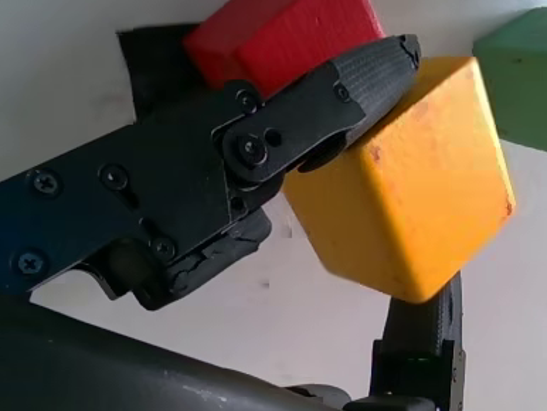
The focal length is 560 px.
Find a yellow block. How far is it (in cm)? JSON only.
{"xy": [401, 211], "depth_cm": 12.6}
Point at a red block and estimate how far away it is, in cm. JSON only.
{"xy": [303, 13], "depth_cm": 14.9}
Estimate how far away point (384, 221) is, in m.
0.126
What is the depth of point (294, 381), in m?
0.278
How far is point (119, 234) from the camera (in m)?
0.079
